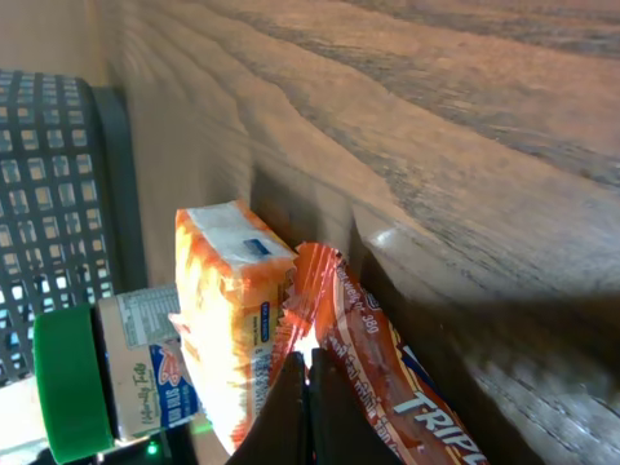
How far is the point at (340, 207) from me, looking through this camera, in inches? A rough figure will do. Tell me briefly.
About 4 in from the camera.
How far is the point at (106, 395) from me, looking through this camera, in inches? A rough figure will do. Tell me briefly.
About 7 in from the camera.
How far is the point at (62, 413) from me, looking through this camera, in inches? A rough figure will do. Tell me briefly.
About 6 in from the camera.
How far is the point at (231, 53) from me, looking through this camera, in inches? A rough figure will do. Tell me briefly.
About 6 in from the camera.
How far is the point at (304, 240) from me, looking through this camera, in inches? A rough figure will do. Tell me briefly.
About 5 in from the camera.
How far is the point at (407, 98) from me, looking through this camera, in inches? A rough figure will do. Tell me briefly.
About 3 in from the camera.
